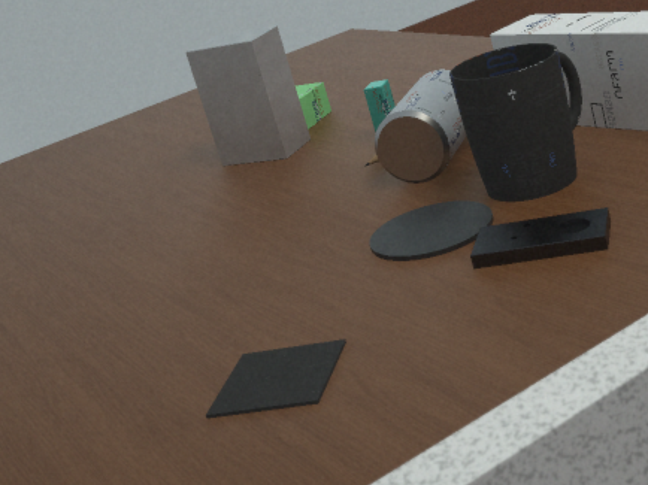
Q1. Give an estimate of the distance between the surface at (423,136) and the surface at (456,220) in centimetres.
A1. 11.3 cm.

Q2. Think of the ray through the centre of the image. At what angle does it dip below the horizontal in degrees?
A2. 20 deg.

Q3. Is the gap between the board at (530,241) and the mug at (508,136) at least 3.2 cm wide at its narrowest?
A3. Yes.

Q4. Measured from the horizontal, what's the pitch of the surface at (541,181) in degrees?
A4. 83 deg.

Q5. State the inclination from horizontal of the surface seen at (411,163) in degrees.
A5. 90 deg.

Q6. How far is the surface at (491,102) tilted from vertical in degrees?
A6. 1 deg.

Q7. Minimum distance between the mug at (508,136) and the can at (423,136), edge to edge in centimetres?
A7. 3.9 cm.

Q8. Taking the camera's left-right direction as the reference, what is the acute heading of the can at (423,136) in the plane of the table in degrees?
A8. 69 deg.

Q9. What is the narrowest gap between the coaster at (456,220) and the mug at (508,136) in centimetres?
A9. 1.4 cm.

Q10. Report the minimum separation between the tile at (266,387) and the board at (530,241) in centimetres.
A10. 10.8 cm.

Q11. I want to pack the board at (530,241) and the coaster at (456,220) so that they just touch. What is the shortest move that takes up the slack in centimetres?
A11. 0.6 cm.

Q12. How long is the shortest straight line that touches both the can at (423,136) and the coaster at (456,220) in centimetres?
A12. 5.9 cm.

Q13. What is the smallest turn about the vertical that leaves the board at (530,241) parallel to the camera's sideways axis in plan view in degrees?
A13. 16 deg.

